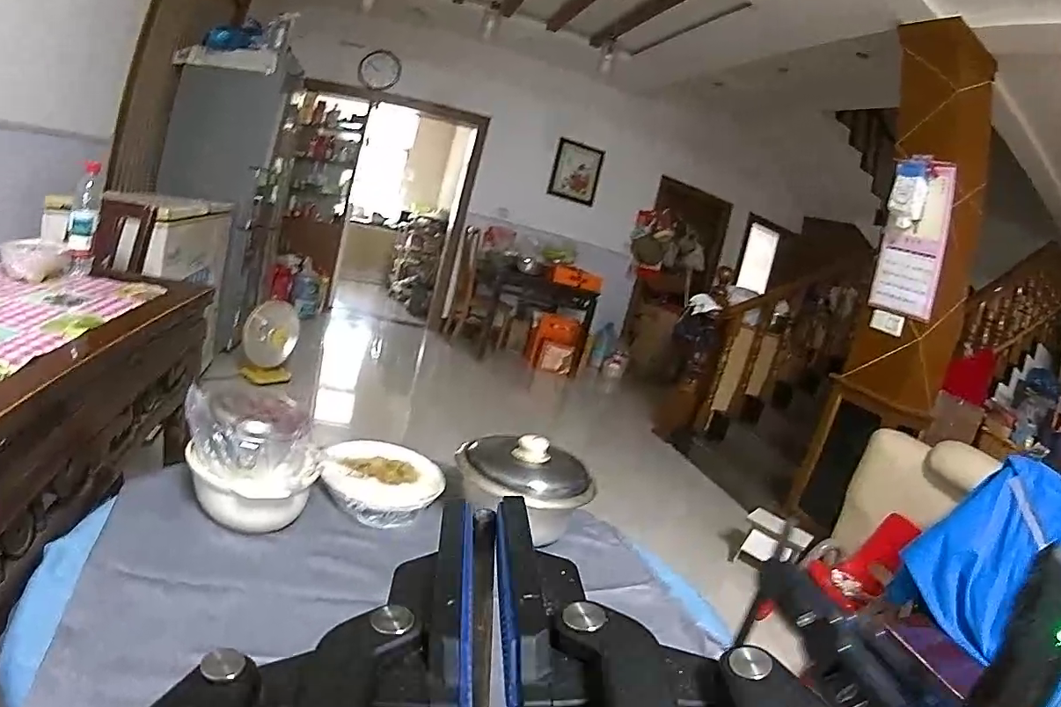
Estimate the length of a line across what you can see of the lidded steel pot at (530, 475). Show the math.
Real span ~ 18.6 cm
Edge pixels: (483, 436), (572, 515)
Apparent span = sqrt((572 - 483)**2 + (515 - 436)**2) = 119 px
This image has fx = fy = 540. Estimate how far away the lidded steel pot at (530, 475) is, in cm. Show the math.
Distance from the camera = focal length * real span / apparent span = 540 * 18.6 / 119 = 84.4 cm
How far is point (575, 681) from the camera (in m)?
0.07
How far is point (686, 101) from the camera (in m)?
4.78
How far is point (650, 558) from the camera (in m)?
0.82
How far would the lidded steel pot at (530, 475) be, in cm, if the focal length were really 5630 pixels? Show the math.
Distance from the camera = focal length * real span / apparent span = 5630 * 18.6 / 119 = 880.0 cm
